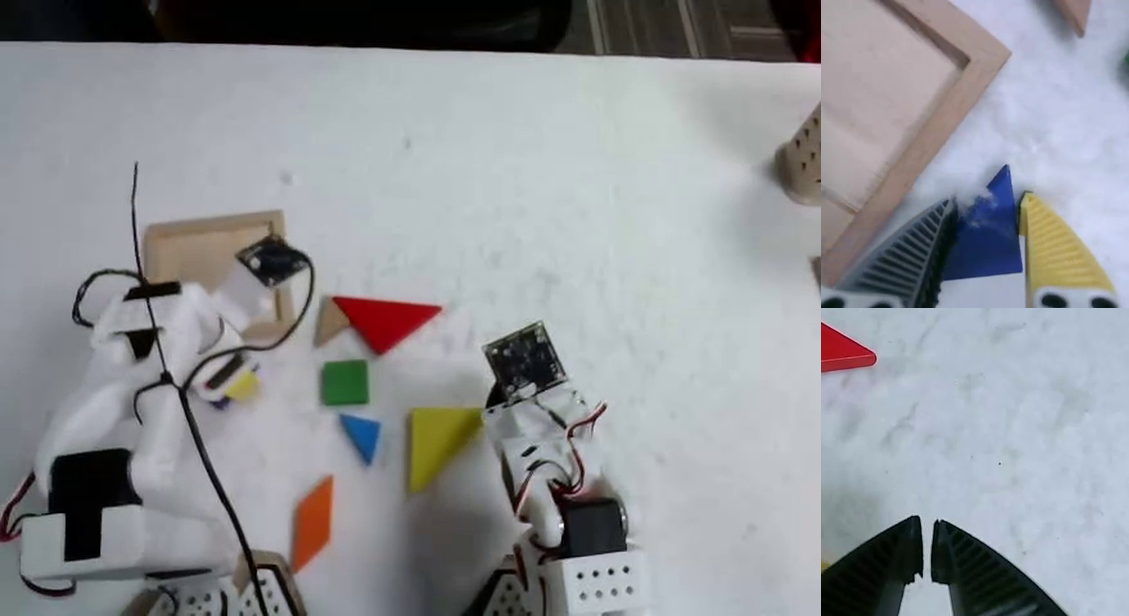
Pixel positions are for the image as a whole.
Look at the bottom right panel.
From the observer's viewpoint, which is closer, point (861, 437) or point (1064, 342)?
point (861, 437)

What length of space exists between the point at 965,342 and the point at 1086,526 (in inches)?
4.16

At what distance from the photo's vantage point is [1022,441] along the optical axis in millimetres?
194

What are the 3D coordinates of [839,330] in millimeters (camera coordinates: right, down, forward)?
(-62, -60, 186)

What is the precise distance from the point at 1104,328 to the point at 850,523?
17.5 cm

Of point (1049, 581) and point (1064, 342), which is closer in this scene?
point (1049, 581)

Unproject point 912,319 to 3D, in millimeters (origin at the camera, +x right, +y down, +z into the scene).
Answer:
(-31, -70, 200)

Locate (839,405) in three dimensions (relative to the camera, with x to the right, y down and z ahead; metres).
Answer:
(-0.058, -0.024, 0.173)

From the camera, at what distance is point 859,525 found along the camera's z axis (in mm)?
158

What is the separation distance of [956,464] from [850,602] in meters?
0.095

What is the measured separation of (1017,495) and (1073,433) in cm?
4.6

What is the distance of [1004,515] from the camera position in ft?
0.584

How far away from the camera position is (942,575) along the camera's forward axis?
121 millimetres

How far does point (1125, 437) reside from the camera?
21.3 cm

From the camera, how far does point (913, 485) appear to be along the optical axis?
17.1 cm

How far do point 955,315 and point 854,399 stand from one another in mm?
72

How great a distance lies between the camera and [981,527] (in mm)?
172

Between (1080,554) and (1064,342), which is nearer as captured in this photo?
(1080,554)

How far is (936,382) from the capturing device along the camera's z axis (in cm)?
19.1

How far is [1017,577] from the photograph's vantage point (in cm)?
10.3

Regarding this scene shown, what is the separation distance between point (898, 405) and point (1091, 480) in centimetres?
9.6
